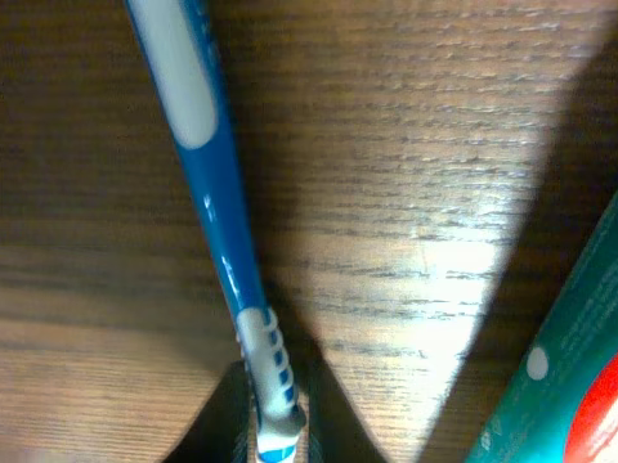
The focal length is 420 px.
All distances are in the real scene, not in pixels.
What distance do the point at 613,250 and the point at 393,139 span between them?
3.8 centimetres

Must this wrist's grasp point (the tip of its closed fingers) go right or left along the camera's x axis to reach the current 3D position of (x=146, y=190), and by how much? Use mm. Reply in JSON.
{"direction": "left", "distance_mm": 22}

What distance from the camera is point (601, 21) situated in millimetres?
67

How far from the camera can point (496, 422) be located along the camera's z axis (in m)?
0.091

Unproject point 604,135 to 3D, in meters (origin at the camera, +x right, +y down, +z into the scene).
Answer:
(0.049, -0.016, 0.074)

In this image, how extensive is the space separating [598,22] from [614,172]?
2.5cm

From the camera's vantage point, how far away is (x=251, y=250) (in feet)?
0.248

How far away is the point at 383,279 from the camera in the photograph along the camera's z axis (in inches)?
3.38

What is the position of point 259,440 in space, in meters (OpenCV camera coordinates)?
(-0.011, 0.044, 0.087)

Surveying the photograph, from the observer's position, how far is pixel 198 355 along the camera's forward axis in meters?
0.095

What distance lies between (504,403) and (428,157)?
5.4cm

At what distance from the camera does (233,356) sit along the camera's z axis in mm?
95

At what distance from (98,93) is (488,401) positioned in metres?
0.104

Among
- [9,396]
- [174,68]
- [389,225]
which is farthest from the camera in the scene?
[9,396]

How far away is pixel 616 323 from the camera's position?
7.0 cm

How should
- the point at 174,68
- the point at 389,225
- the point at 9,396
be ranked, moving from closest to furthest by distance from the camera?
the point at 174,68 < the point at 389,225 < the point at 9,396

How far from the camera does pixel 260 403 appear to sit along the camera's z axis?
0.275 ft

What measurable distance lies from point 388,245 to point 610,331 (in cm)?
3.7

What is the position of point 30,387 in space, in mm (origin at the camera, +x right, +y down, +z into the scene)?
(-72, 41, 101)

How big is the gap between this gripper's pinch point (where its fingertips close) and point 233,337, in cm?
1.3

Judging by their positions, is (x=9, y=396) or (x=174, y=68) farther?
(x=9, y=396)

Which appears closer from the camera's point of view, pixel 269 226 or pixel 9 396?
pixel 269 226

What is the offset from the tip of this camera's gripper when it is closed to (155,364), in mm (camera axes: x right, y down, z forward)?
(-27, -3, 2)

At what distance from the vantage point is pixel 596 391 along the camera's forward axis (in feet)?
0.242

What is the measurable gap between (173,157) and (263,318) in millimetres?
35

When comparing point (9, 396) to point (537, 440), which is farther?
point (9, 396)
